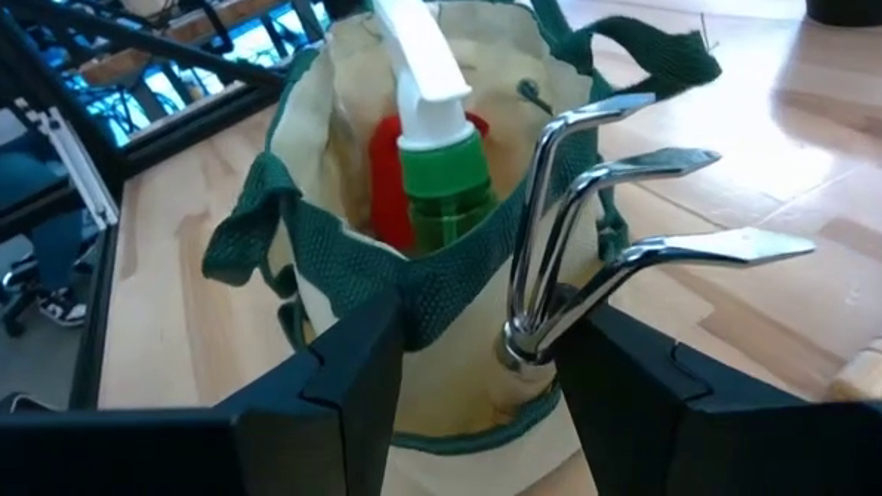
If the wrist camera were rolled a full turn about its viewing axis before the shot, which side of the green spray bottle at pixel [443, 172] would the silver three-tined fork at pixel [638, 253] appear on, left or right?
Options: right | left
right
If the green spray bottle at pixel [443, 172] were perfectly sharp in this shot, would any blur on the silver three-tined fork at pixel [638, 253] come from it being in front of the focus or behind the focus?
Options: in front of the focus | behind the focus
in front of the focus
If my eyes are on the silver three-tined fork at pixel [638, 253] and I'm where the camera is, should I glance right or left to spot the green spray bottle at pixel [443, 172]?
Options: right | left
left
